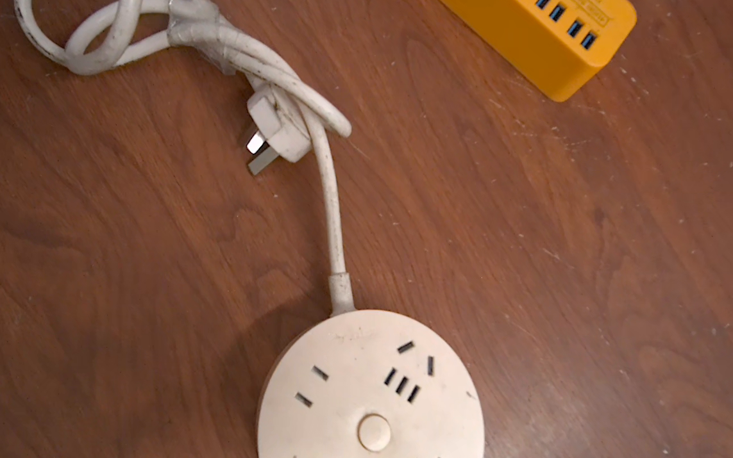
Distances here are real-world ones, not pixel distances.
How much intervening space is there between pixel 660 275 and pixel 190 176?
0.271m

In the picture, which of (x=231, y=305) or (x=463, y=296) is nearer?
(x=231, y=305)

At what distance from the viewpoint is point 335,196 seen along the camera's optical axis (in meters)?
0.205

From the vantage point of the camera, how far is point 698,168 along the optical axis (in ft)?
0.971

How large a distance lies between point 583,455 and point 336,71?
0.235 meters

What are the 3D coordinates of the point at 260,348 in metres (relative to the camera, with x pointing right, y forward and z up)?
(-0.053, 0.202, -0.056)

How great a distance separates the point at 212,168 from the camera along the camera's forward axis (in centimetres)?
21.8

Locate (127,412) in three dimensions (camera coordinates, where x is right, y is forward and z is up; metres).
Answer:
(-0.111, 0.181, -0.080)

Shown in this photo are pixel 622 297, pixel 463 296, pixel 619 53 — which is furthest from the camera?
pixel 619 53

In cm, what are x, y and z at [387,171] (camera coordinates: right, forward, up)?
(1.0, 24.3, 2.8)

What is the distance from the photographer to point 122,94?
8.49 inches

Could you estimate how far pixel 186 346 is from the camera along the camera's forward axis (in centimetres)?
19.4

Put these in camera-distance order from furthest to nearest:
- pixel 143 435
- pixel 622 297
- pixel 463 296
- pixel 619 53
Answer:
1. pixel 619 53
2. pixel 622 297
3. pixel 463 296
4. pixel 143 435

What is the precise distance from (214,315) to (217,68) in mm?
124

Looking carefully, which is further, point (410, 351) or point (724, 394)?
point (724, 394)

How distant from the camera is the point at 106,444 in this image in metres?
0.175

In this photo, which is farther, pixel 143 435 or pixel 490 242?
pixel 490 242

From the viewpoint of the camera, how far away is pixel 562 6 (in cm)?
25.7

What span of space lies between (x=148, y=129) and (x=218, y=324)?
100mm

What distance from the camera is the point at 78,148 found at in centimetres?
20.4

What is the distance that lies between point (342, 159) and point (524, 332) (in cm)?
13.2

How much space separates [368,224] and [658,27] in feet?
0.755

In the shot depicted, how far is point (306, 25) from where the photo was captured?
251 millimetres
